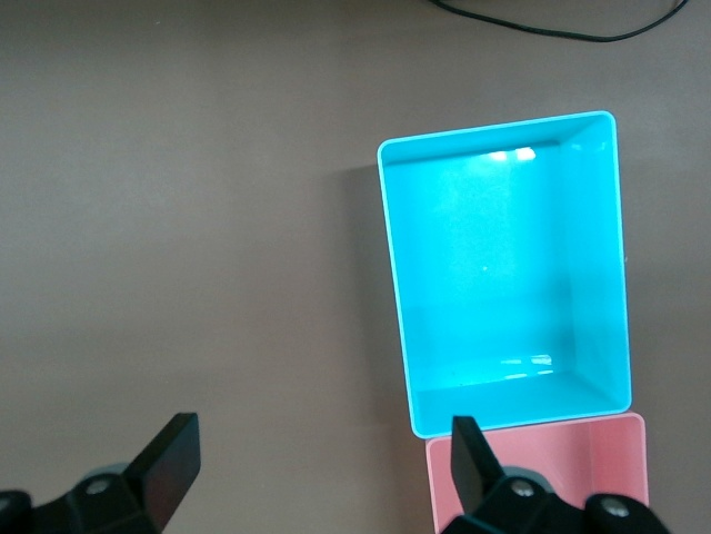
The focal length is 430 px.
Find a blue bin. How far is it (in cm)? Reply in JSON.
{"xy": [504, 219], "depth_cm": 53.7}
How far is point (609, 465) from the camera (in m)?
0.531
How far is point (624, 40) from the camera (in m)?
0.515
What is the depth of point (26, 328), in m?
0.553
